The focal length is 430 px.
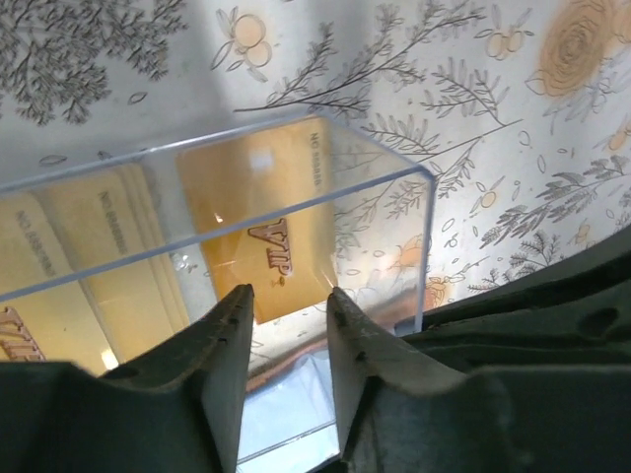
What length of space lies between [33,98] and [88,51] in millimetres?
21

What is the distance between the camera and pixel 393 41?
0.514 feet

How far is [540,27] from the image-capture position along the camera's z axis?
0.182 meters

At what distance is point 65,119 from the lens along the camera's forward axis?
12.3 centimetres

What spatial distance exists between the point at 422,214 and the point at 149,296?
0.129m

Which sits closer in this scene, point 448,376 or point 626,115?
point 448,376

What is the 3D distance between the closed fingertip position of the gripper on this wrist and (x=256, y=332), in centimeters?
6.1

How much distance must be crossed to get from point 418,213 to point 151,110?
5.07 inches

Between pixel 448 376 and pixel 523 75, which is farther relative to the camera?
pixel 523 75

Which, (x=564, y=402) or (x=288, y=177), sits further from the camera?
(x=288, y=177)

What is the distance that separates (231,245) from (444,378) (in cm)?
10.9

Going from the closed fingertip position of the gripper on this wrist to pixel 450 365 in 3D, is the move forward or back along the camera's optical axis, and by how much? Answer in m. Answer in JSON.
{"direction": "back", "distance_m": 0.023}

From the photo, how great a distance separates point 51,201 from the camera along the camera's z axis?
13.2 cm

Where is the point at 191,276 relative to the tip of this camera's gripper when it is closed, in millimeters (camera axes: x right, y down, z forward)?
(-39, -4, 17)

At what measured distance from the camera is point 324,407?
0.234 m

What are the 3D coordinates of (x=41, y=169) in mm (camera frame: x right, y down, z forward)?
(-85, -21, 127)

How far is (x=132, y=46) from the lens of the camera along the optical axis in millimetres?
122

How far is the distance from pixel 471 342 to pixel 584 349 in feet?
0.103

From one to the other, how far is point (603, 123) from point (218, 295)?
0.219 meters

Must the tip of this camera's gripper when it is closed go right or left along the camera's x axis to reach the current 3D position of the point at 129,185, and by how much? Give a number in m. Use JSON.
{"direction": "left", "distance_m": 0.053}

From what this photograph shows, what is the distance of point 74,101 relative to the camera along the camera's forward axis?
122mm

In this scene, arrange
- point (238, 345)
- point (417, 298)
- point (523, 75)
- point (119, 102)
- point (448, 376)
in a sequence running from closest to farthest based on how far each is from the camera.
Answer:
point (448, 376), point (238, 345), point (119, 102), point (523, 75), point (417, 298)

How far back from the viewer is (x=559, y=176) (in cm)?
23.8

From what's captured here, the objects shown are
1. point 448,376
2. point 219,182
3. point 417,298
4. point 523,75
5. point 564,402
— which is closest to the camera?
point 564,402

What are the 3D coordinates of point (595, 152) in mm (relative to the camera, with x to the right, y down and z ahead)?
(155, -47, 241)

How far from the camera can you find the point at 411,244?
216 mm

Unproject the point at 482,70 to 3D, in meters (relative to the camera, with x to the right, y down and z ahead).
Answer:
(0.070, -0.069, 0.180)
